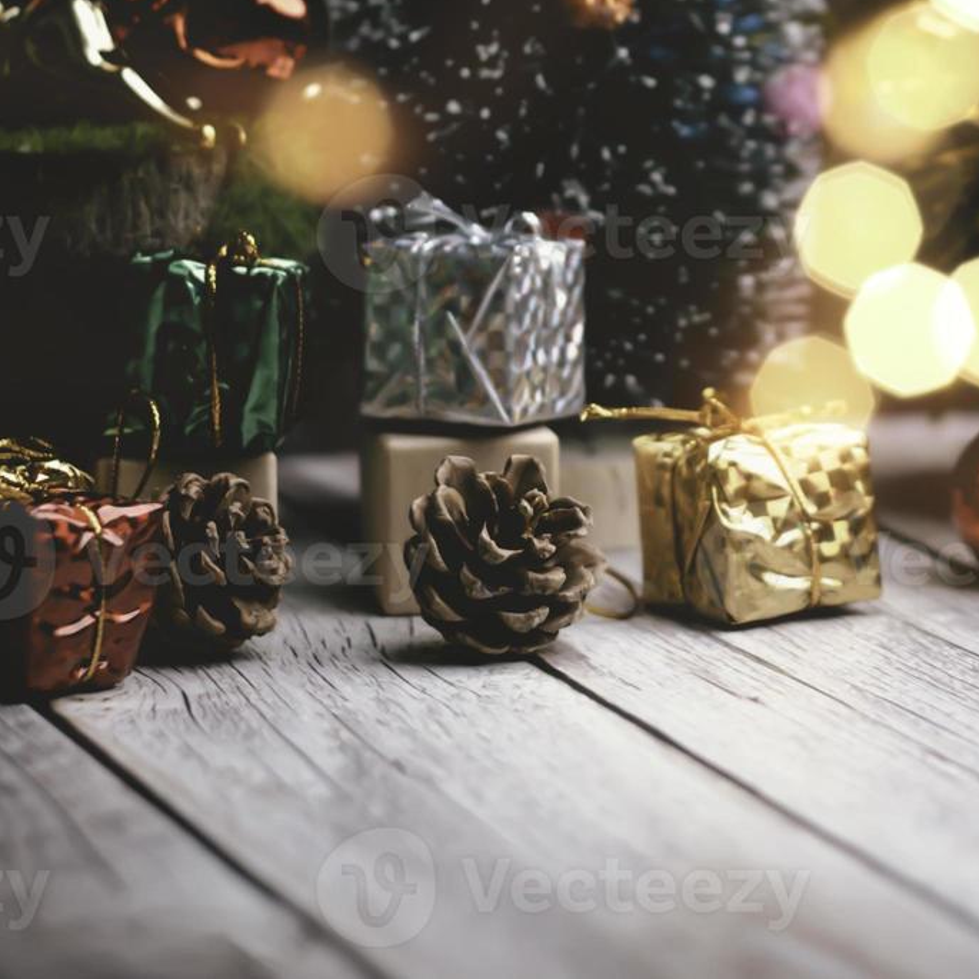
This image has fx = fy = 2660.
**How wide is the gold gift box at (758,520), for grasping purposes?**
Around 2.8 cm.

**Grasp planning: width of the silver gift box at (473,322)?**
Around 2.7 cm.

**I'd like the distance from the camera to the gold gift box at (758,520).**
Around 31.4 cm.

